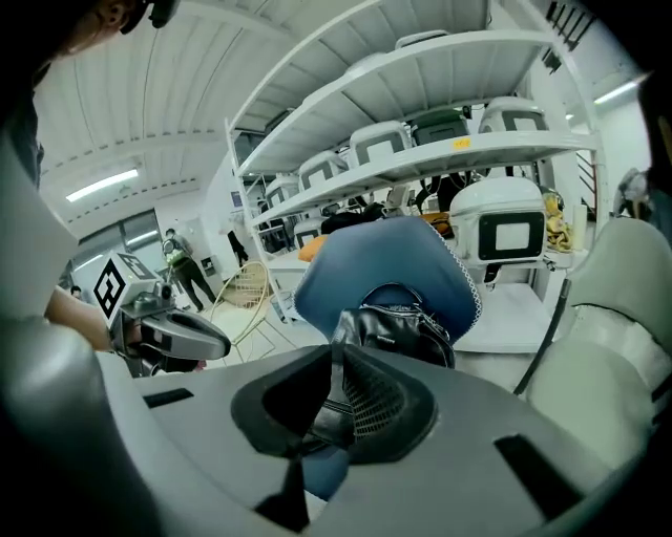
Out of the spot at pixel (293, 317) and the spot at pixel (329, 301), which is closer in? Tell me briefly.
Answer: The spot at pixel (329, 301) is nearer.
What's the depth to the spot at pixel (445, 323)? Round it. Tell me briefly.
Answer: The camera is 31 cm from the spot at pixel (445, 323).
Depth estimate for the spot at pixel (391, 278), please. Round it. Tell me briefly.
Answer: Estimated at 38 cm.
The spot at pixel (405, 310): less than 23 cm from camera?
Answer: No
